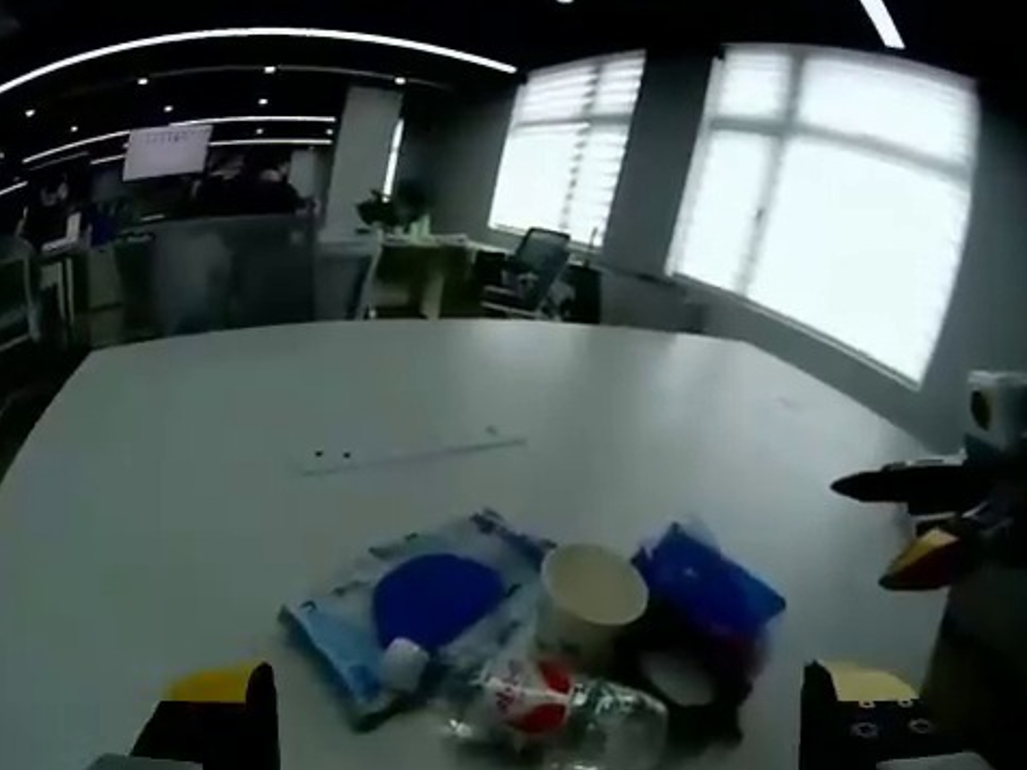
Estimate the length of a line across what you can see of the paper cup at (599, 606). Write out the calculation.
Actual size ≈ 6.4 cm
Opposite edges: (543, 601), (644, 611)
Size in pixels = √((644 - 543)² + (611 - 601)²) = 101 px
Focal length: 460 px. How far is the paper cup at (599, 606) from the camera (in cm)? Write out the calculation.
Distance from the camera = focal length × actual size / size in pixels = 460 × 6.4 / 101 = 29.1 cm
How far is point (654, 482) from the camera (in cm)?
53.6
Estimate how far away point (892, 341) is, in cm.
168.8
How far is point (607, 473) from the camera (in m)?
0.536
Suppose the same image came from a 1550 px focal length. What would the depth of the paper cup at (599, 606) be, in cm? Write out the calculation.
Distance from the camera = focal length × actual size / size in pixels = 1550 × 6.4 / 101 = 98.2 cm
